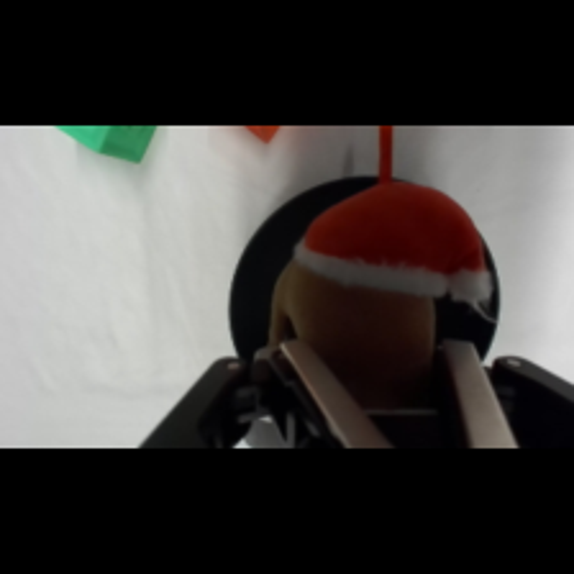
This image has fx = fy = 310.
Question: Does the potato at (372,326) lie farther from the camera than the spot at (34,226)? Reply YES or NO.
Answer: NO

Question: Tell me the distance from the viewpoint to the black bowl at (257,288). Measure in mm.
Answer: 222

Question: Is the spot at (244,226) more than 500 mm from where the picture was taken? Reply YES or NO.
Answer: NO

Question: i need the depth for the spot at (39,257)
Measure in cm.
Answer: 26.9

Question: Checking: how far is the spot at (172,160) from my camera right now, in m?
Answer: 0.245

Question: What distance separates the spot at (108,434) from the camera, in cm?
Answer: 30.8

